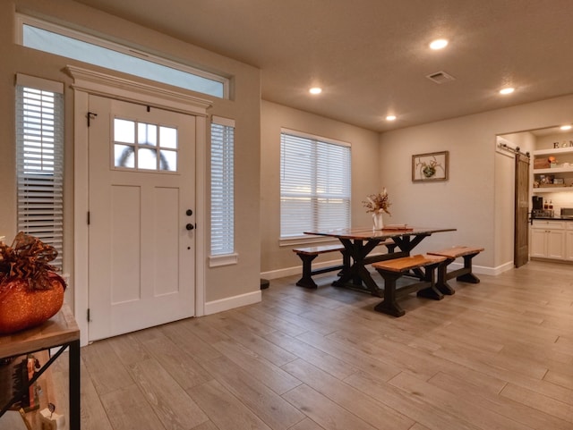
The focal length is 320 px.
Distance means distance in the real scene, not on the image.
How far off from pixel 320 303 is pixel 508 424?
2150 millimetres

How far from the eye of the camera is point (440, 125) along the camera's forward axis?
5676 mm

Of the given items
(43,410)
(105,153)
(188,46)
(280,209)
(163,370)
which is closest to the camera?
(43,410)

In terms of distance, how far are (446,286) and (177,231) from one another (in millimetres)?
3344

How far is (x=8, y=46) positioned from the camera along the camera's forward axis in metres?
2.17

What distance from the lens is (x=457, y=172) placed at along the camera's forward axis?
5.46m

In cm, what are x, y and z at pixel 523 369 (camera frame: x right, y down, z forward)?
(161, 106, 216)

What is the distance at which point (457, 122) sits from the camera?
544 cm

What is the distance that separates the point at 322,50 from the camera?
10.5ft

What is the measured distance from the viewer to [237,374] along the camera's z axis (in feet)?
6.90

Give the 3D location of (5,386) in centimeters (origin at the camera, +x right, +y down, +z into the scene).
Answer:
(-109, 67, 123)

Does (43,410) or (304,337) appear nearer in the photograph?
(43,410)

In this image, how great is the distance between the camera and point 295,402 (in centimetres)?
180

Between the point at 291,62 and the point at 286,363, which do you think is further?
the point at 291,62

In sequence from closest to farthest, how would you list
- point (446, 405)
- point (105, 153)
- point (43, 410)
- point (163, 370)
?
point (43, 410)
point (446, 405)
point (163, 370)
point (105, 153)

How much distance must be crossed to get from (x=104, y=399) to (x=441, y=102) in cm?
519

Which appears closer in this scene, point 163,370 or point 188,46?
point 163,370

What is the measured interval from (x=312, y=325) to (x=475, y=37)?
305 centimetres

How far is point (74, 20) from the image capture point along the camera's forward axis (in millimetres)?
2424

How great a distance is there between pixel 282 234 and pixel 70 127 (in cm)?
318

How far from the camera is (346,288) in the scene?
4.30 meters

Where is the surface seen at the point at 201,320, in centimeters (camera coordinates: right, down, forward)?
(-81, 102, 305)

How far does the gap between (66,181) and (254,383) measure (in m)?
2.01
